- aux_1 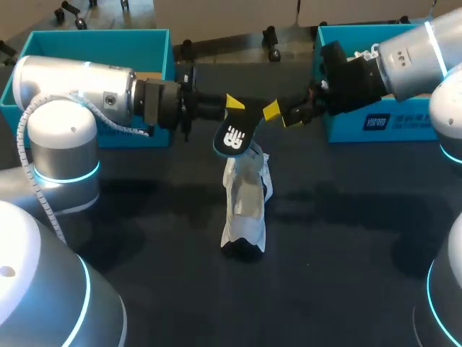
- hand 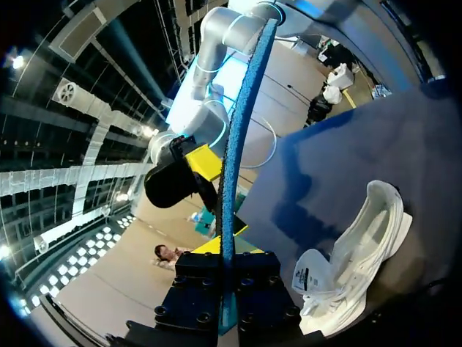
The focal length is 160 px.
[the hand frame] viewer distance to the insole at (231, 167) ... 0.2 feet
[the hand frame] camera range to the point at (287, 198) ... 1.8 feet
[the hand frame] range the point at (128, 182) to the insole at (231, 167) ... 24.5 feet
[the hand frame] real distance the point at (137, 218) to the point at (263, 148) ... 8.1 feet
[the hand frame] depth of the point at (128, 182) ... 19.4 feet
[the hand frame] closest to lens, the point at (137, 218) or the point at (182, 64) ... The point at (137, 218)
